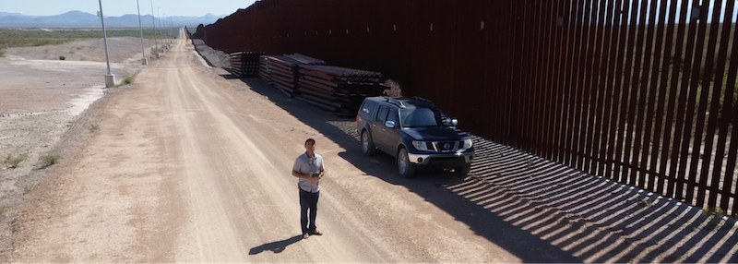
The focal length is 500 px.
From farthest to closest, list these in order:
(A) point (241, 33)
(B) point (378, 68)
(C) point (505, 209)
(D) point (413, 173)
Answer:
1. (A) point (241, 33)
2. (B) point (378, 68)
3. (D) point (413, 173)
4. (C) point (505, 209)

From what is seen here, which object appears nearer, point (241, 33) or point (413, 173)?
point (413, 173)

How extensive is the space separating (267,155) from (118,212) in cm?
471

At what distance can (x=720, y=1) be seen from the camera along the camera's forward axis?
7820 mm

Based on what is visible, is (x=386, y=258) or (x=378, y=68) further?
(x=378, y=68)

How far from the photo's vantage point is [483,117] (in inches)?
561

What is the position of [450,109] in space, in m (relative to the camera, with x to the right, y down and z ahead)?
(2.65, -0.73, 16.14)

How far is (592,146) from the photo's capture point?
10422mm

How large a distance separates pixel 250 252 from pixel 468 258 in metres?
3.04

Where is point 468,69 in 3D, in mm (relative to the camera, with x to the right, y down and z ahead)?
(2954, -1855, 14812)

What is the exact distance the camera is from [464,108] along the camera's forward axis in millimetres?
15242

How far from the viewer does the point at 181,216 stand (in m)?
8.44

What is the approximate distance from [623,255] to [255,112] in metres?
16.4

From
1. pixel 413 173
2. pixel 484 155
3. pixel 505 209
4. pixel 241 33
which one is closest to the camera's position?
pixel 505 209

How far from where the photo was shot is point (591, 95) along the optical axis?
1022 centimetres

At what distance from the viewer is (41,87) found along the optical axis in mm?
29734

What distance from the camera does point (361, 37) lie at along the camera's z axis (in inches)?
910

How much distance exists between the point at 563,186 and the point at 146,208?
795 centimetres

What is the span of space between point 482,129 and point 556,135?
3.15 meters

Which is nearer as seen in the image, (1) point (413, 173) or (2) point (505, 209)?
(2) point (505, 209)

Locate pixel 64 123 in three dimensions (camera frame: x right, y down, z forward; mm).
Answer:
(-11066, -318, 18047)

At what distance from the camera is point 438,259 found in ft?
22.4

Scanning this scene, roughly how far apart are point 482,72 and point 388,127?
4.00 m
